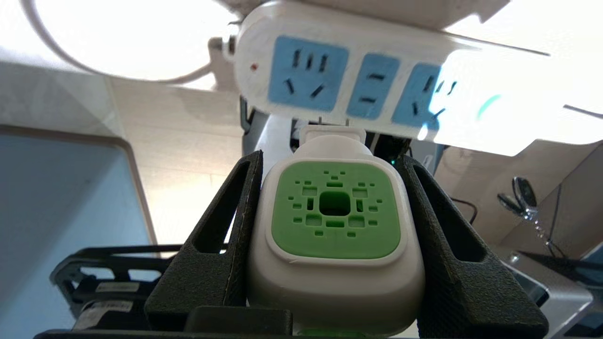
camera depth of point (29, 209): 87.5 centimetres
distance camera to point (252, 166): 10.5 centimetres
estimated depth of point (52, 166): 99.3 centimetres
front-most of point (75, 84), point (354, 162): point (354, 162)
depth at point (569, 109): 18.9 centimetres
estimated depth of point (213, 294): 6.4 centimetres
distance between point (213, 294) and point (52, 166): 121.6 centimetres
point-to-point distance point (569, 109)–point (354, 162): 18.1 centimetres
